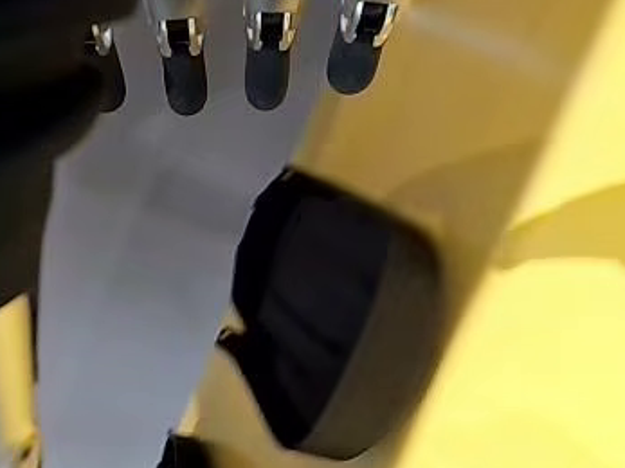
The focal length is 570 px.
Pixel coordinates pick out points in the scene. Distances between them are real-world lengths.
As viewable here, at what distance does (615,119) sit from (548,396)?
0.300ft

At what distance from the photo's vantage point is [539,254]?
21.0 cm

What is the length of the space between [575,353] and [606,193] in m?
0.051

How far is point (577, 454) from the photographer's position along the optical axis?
17.3 centimetres

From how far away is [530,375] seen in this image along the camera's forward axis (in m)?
0.196

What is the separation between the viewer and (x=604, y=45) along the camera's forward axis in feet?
0.696

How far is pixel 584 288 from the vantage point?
0.187m

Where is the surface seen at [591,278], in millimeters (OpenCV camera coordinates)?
(84, 13, 187)

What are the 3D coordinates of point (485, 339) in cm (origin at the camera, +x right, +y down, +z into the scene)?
(6.2, 3.8, 22.1)

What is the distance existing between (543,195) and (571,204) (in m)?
0.015

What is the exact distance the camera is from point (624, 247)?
17.9 cm

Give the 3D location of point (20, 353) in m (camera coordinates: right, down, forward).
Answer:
(-0.039, 0.016, 0.072)

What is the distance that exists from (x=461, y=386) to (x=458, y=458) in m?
0.025

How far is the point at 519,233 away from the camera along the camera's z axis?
22.3 cm

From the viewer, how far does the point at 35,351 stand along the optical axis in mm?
78

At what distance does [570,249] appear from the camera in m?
0.198
